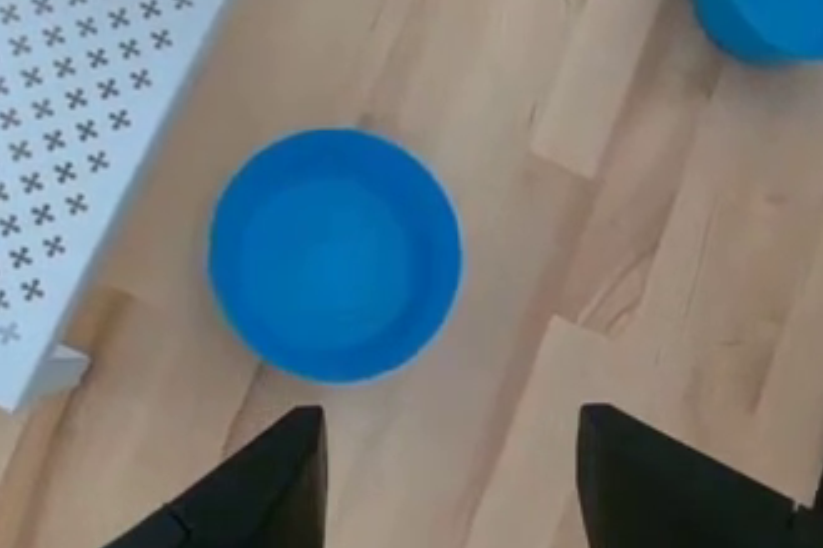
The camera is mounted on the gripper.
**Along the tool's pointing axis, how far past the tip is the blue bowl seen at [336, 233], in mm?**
About 317 mm along the axis.

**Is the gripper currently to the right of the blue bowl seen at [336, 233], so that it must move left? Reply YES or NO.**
YES.

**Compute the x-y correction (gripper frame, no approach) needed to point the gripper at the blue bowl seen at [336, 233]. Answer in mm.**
The gripper should go 36 mm left and 53 mm down.

